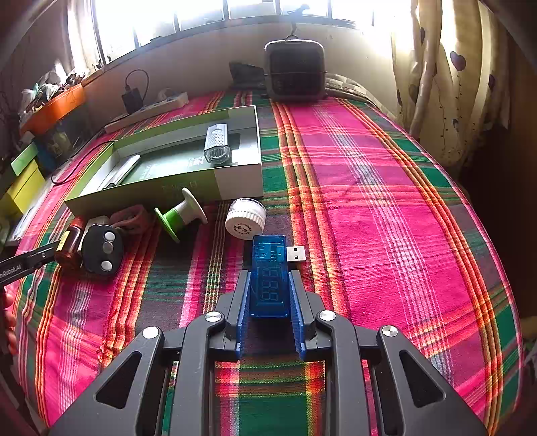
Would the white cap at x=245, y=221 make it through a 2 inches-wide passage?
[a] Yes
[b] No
a
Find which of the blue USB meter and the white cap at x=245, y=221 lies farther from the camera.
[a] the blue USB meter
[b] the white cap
b
